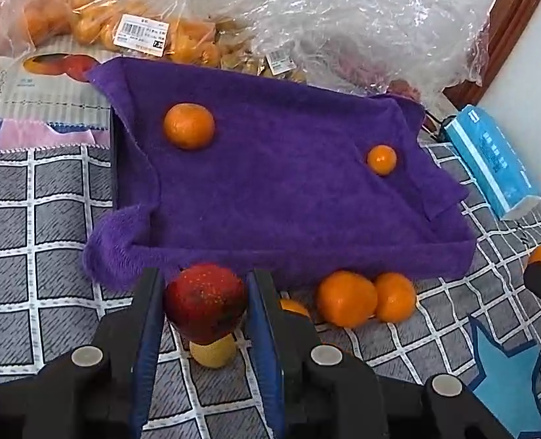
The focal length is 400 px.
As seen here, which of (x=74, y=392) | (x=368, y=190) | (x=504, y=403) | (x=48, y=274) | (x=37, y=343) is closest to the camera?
(x=74, y=392)

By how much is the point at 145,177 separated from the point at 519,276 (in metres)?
0.42

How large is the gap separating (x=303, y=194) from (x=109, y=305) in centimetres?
19.0

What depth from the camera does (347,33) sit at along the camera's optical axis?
0.42 meters

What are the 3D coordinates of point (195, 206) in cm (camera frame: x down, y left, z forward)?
(-0.9, 5.5, 29.3)

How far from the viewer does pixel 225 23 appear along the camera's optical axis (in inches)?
16.86

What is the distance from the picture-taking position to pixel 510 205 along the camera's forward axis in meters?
0.45

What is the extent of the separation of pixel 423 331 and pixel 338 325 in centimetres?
9.5

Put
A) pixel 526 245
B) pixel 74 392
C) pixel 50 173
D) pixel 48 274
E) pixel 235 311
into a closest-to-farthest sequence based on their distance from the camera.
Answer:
pixel 74 392 → pixel 235 311 → pixel 48 274 → pixel 50 173 → pixel 526 245

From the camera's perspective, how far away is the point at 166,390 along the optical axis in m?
0.21

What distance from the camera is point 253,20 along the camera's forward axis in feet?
1.37

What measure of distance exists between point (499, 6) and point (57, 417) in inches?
33.60

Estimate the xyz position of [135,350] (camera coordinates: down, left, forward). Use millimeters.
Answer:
(27, 27, 77)

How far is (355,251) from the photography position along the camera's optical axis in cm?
28.5

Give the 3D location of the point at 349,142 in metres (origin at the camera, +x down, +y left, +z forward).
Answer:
(-0.081, -0.087, 0.427)

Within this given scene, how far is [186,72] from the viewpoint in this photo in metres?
0.35

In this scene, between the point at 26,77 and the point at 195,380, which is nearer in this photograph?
the point at 195,380

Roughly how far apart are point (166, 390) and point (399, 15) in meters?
0.38

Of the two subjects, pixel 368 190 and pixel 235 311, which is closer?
pixel 235 311

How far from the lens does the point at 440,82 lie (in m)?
0.60

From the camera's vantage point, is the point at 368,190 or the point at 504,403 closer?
the point at 504,403

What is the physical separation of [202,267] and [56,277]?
14.0 cm

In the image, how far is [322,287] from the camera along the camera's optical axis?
0.898 ft
